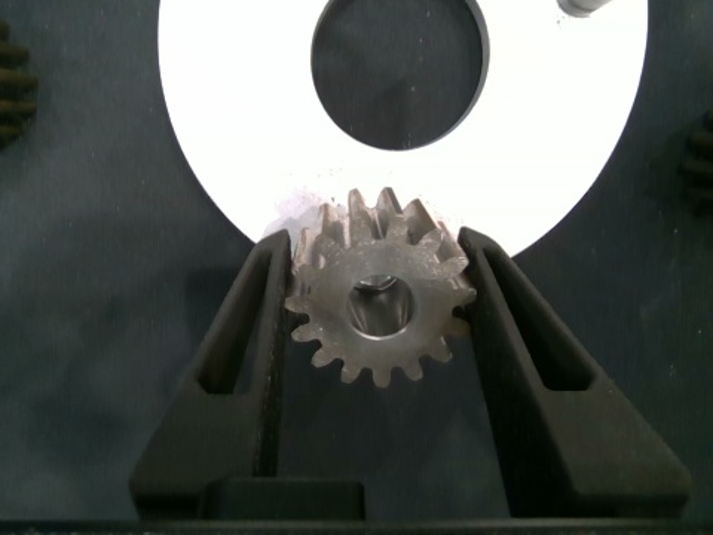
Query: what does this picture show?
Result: a black two-fingered gripper holding a small metal gear with a hole in its middle, over a dark surface with a white ring-shaped plate on it.
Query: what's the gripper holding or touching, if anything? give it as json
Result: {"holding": "metal gear"}
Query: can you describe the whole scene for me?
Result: two black gripper fingers reach in from the bottom and hold a silvery toothed gear between their tips. behind it is a bright white disc with a big round hole, lying on a dark surface. parts of other dark toothed pieces poke in at the left and right edges, and a small pale cylindrical piece sits on the disc near the top right.
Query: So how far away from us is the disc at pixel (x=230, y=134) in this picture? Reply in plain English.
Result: It's roughly 14.0 cm from the lens.
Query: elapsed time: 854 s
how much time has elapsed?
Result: 854 s
